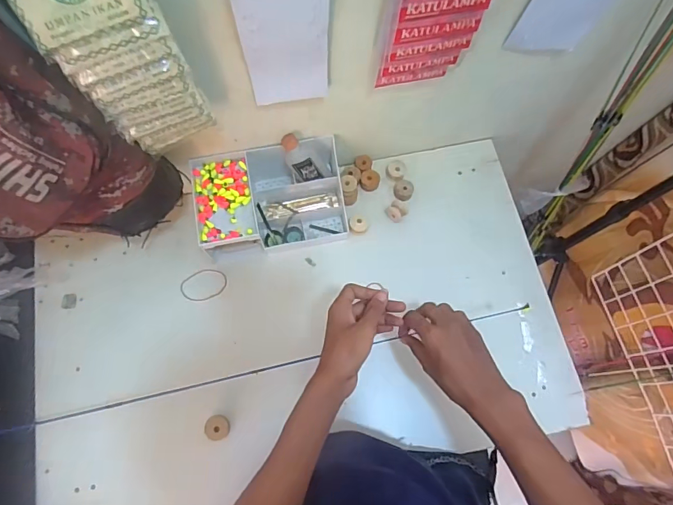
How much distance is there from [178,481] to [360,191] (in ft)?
1.772

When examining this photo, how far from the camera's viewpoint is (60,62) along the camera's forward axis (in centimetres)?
35.5

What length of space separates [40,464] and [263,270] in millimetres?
428

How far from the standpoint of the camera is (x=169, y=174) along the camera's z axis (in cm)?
59.6

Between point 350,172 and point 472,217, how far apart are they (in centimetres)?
22.2

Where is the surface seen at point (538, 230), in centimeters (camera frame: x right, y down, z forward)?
(39.5, -4.3, 86.0)

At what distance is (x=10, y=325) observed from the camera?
0.660 meters

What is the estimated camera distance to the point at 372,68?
0.551m

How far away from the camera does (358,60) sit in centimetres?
53.2

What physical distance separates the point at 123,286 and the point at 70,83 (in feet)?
1.317

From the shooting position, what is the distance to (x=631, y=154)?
0.917m

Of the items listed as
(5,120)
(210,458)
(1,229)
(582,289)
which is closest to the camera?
(5,120)

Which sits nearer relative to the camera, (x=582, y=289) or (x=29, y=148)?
(x=29, y=148)

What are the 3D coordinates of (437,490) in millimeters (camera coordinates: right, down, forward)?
(105, 247, 452)

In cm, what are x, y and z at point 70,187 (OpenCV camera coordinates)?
(-27.5, -6.7, 43.4)

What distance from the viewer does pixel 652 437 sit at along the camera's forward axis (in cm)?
94.7

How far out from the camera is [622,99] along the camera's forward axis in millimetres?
598

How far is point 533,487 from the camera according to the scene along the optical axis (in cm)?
40.7

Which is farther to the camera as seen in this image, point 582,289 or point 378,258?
point 582,289

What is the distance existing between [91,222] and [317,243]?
33.6 cm

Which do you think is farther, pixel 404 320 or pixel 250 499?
pixel 404 320

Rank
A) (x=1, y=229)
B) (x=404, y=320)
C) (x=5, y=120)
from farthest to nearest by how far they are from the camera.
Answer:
(x=404, y=320), (x=1, y=229), (x=5, y=120)

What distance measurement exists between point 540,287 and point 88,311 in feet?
2.413
